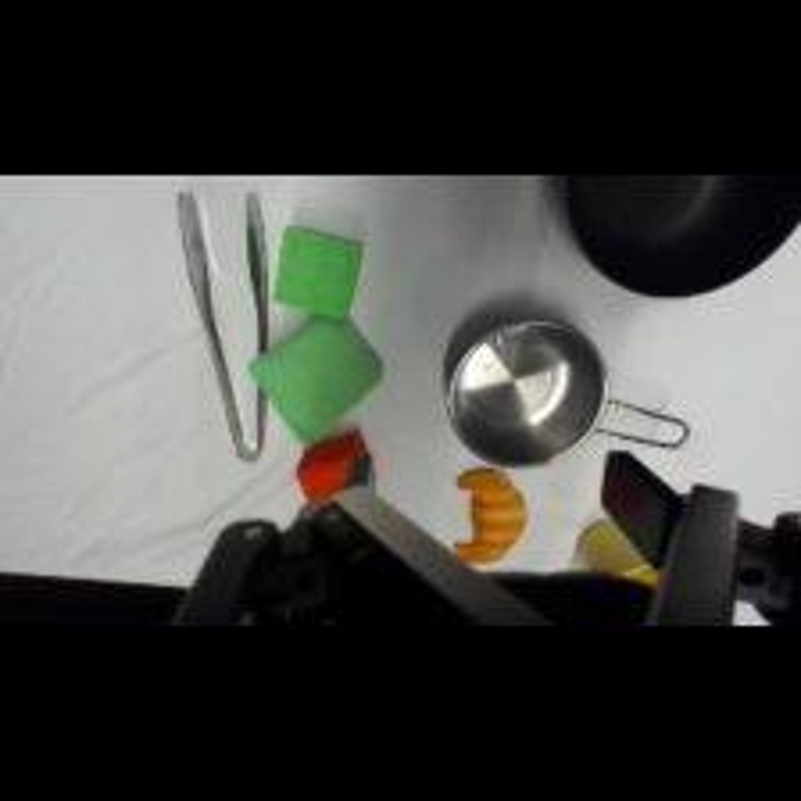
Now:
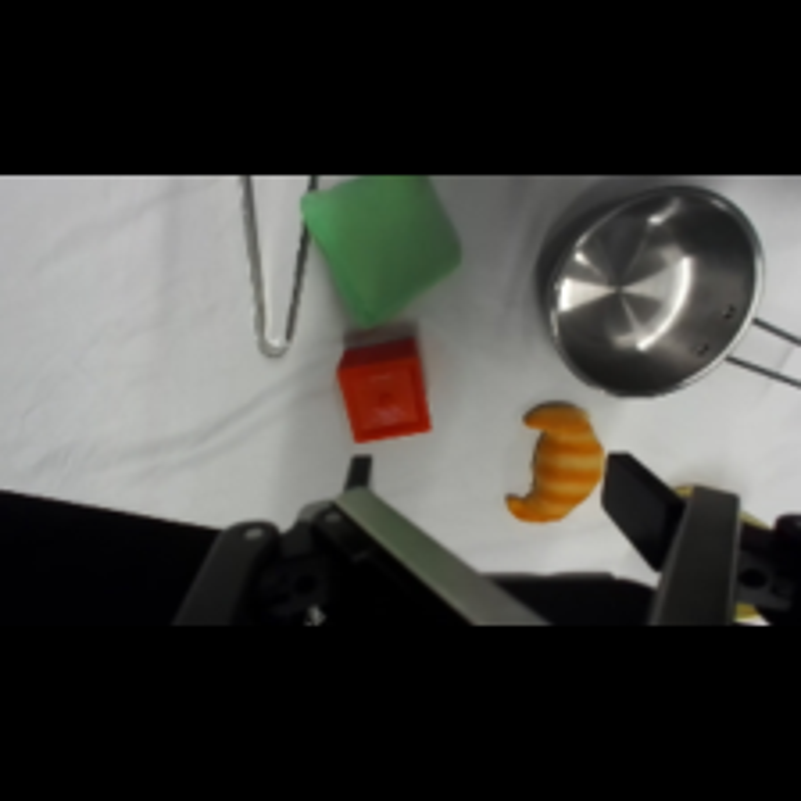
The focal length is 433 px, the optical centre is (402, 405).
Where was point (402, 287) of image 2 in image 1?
[334, 410]
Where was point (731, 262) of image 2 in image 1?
[586, 360]
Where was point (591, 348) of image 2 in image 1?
[498, 426]
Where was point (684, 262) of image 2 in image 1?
[560, 356]
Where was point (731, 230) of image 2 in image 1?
[576, 341]
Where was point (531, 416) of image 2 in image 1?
[462, 481]
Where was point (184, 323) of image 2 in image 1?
[181, 440]
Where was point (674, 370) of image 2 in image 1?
[559, 440]
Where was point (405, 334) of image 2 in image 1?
[351, 430]
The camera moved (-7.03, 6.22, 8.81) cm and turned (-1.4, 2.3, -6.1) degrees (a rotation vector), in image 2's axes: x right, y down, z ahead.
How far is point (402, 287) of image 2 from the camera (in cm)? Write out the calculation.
In image 1: (334, 410)
Lens distortion: small
Without the rotation = (334, 410) rotated by (1.4, -2.3, 6.1) degrees = (316, 391)
Disparity in y = 391 - 287 = 104 px
Pixels from centre = 391 - 405 = -14 px
Depth = (focal length * move down - pixels from centre * move ahead) / disparity = (433 * 6.22 - (-14) * 8.81) / 104 = (2693.26 - (-123.34)) / 104 = 2816.6 / 104 = 27.1 cm
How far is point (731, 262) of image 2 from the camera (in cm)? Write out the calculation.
In image 1: (586, 360)
Lens distortion: small
Without the rotation = (586, 360) rotated by (1.4, -2.3, 6.1) degrees = (570, 369)
Disparity in x = 570 - 731 = -161 px
Pixels from centre = 570 - 402 = 168 px
Depth = (focal length * move right - pixels from centre * move ahead) / disparity = (433 * (-7.03) - 168 * 8.81) / (-161) = (-3043.99 - 1480.08) / (-161) = -4524.07 / (-161) = 28.1 cm
